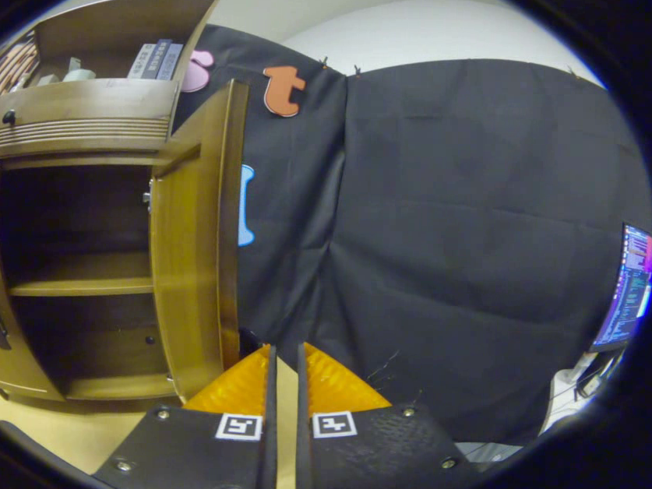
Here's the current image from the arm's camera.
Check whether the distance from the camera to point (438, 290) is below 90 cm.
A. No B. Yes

B

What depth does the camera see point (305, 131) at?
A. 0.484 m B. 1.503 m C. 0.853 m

C

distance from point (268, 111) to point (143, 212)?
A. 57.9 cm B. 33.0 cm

A

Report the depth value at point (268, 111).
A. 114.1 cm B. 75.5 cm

B

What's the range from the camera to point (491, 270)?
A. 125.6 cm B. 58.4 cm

B

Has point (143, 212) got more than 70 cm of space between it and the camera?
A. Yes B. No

B

